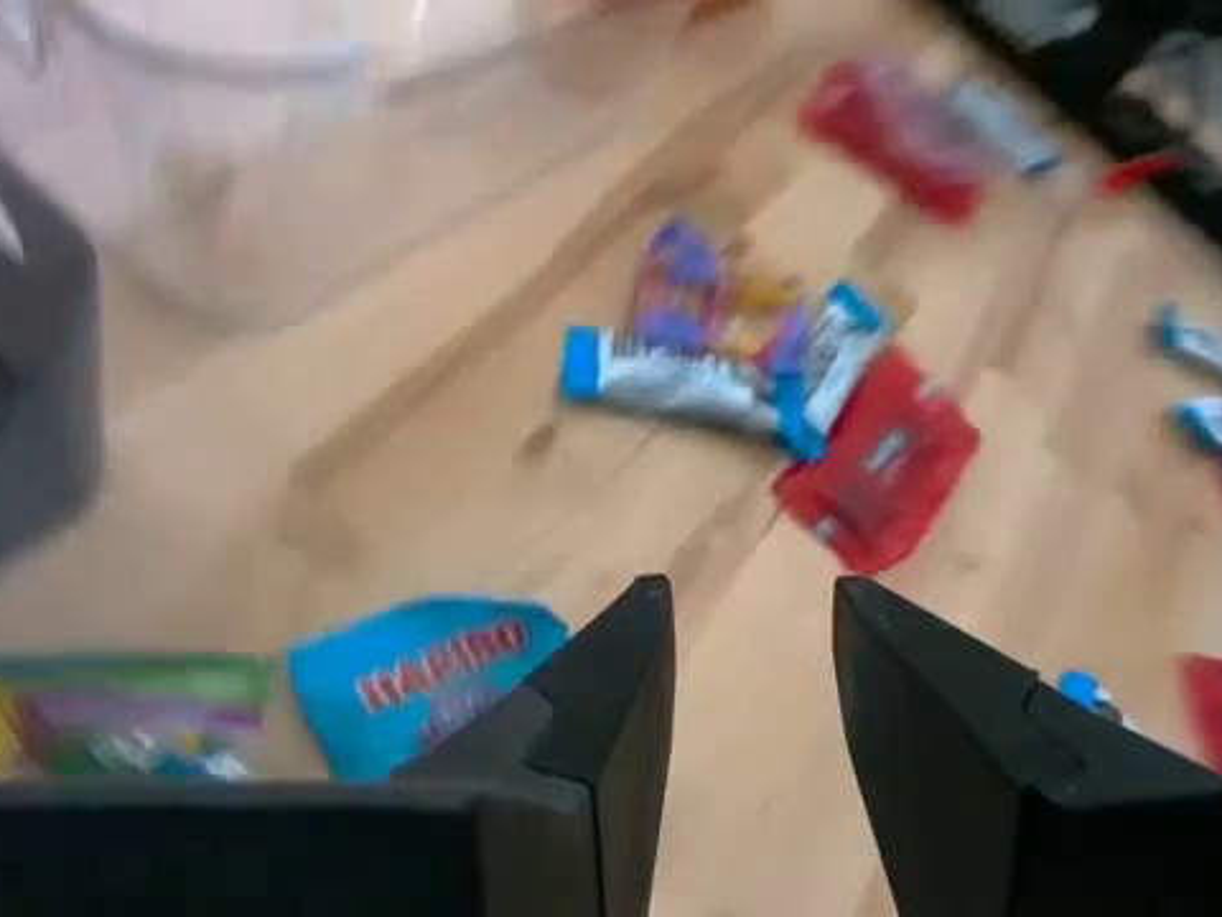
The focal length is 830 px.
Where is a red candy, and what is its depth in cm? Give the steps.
Location: (869, 495)
Opposite edges: (836, 427), (939, 511)
Size in the image = sqrt((939 - 836)^2 + (511 - 427)^2) = 133 px
Real size ≈ 5.6 cm
Distance = focal length * real size / size in the image = 830 * 5.6 / 133 = 34.9 cm
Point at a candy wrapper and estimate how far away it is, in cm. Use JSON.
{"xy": [72, 714], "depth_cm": 19.7}
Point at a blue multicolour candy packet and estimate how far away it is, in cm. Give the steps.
Location: (395, 678)
Opposite edges: (310, 727), (547, 609)
Size in the image = sqrt((547 - 310)^2 + (727 - 609)^2) = 265 px
Real size ≈ 7.2 cm
Distance = focal length * real size / size in the image = 830 * 7.2 / 265 = 22.6 cm
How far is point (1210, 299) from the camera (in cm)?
53.4
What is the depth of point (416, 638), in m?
0.236
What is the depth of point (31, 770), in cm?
18.9
